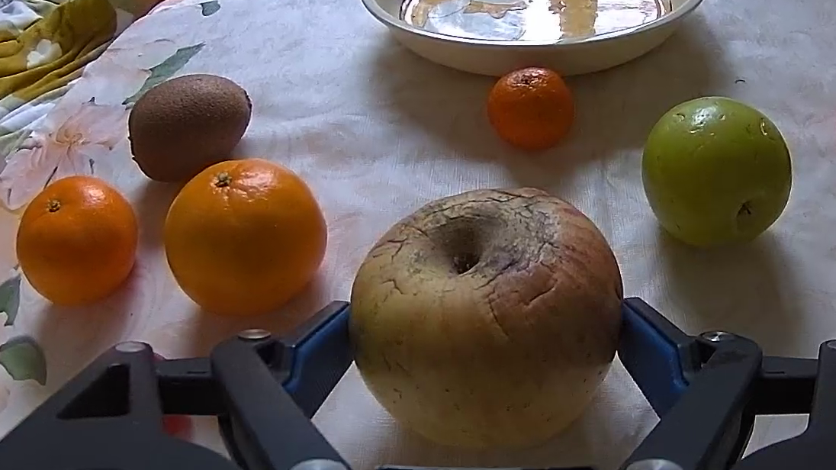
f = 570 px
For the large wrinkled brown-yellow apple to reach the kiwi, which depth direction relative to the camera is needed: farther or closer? farther
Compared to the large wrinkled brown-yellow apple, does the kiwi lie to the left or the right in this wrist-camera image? left
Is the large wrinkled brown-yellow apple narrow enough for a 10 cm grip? yes
